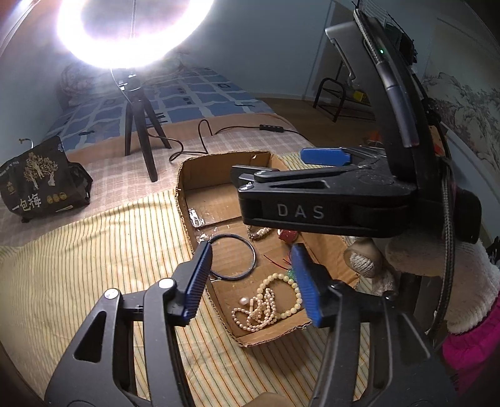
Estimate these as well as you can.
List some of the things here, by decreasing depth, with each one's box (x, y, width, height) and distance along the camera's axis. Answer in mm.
- black metal rack: [313, 62, 62, 60]; 1841 mm
- cardboard box: [177, 152, 181, 194]; 328 mm
- pearl necklace: [247, 225, 25, 16]; 281 mm
- black tripod: [117, 73, 55, 109]; 269 mm
- red jewelry item: [277, 229, 21, 15]; 254 mm
- pearl necklace: [232, 273, 70, 59]; 203 mm

